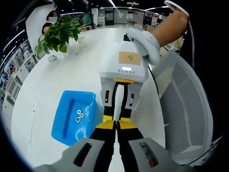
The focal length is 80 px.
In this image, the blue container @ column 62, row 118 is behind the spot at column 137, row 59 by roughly 4.2 inches.
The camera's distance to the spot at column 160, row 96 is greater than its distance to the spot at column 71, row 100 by 3.1 inches.
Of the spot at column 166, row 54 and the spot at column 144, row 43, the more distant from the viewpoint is the spot at column 166, row 54.
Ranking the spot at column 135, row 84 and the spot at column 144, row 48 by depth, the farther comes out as the spot at column 135, row 84.
